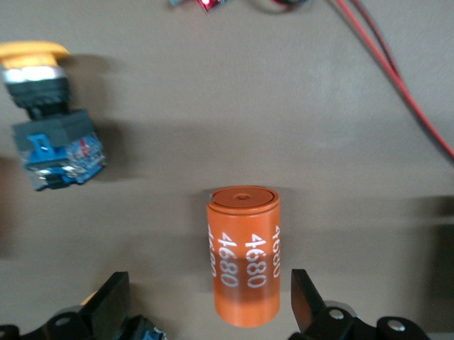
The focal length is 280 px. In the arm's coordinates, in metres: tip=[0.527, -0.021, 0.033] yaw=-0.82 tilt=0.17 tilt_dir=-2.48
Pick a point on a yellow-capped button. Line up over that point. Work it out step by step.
Yellow-capped button: at (46, 113)
Going straight down, the gripper lands at: (212, 273)
Error right in the picture: about -0.090 m
Error up in the picture: about 0.097 m
Picture right, in the arm's axes = (cos(yaw), sin(yaw)) = (cos(-0.82), sin(-0.82)) = (0.682, -0.731)
Picture up, in the arm's axes = (-sin(yaw), cos(yaw)) = (0.731, 0.682)
Move = error right * picture right + error up * picture up = -0.090 * (0.682, -0.731) + 0.097 * (0.731, 0.682) = (0.010, 0.132) m
Target = tip + move = (0.527, -0.021) + (0.010, 0.132) = (0.537, 0.111) m
Distance to move = sqrt(0.010^2 + 0.132^2) = 0.132 m
Lined up before the move (within 0.02 m)? 0.132 >= 0.02, so no
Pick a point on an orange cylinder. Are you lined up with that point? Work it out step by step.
Orange cylinder: at (245, 261)
Going straight down, the gripper lands at: (212, 273)
Error right in the picture: about 0.019 m
Error up in the picture: about 0.013 m
Picture right, in the arm's axes = (cos(yaw), sin(yaw)) = (cos(-0.82), sin(-0.82)) = (0.682, -0.731)
Picture up, in the arm's axes = (-sin(yaw), cos(yaw)) = (0.731, 0.682)
Move = error right * picture right + error up * picture up = 0.019 * (0.682, -0.731) + 0.013 * (0.731, 0.682) = (0.022, -0.005) m
Target = tip + move = (0.527, -0.021) + (0.022, -0.005) = (0.549, -0.026) m
Distance to move = sqrt(0.022^2 + (-0.005)^2) = 0.023 m
Lined up (within 0.02 m)? 0.023 >= 0.02, so no
